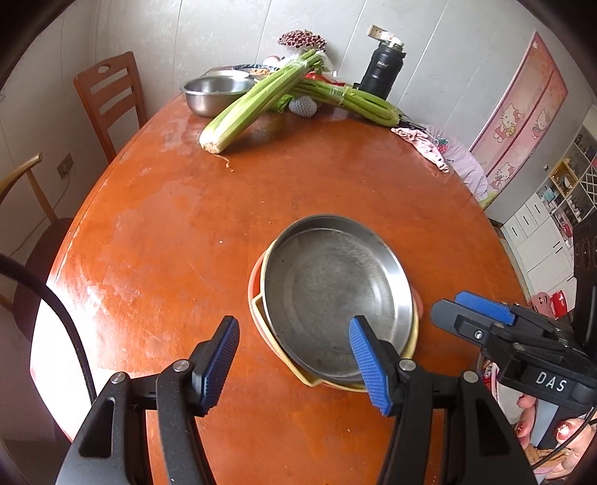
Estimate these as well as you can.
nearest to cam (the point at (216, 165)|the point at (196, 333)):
the point at (196, 333)
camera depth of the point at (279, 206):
27 cm
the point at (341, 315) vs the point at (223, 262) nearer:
the point at (341, 315)
